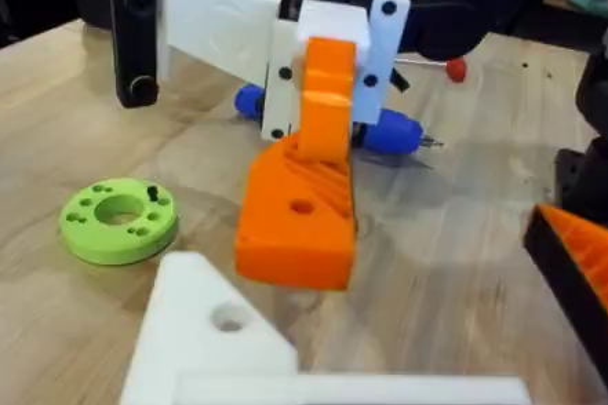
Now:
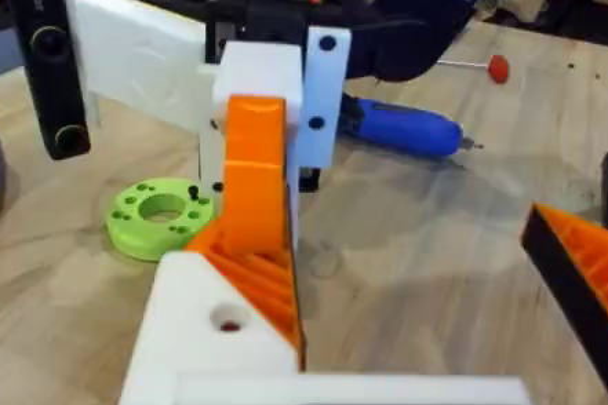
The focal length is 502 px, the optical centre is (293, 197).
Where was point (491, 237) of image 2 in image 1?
[452, 234]
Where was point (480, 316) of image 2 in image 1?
[443, 311]
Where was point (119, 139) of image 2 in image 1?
[73, 139]
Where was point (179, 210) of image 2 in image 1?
[137, 211]
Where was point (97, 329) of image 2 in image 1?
[52, 338]
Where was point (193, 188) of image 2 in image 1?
[153, 188]
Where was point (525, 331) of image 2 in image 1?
[487, 325]
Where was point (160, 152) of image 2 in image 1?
[117, 152]
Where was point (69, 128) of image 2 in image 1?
moved
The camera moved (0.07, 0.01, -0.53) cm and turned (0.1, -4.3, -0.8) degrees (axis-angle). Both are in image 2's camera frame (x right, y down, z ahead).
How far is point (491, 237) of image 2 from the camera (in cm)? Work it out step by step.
Same point in image 1: (452, 234)
Lens distortion: small
Without the rotation = (452, 234) rotated by (-0.1, 4.3, 0.8) degrees = (494, 238)
Disparity in x = 494 − 491 = 3 px, too small to triangulate
Depth ≈ 43.4 cm
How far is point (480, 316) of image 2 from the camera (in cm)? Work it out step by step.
Same point in image 1: (443, 311)
Lens distortion: small
Without the rotation = (443, 311) rotated by (-0.1, 4.3, 0.8) degrees = (483, 317)
Disparity in x = 483 − 480 = 3 px, too small to triangulate
Depth ≈ 36.5 cm
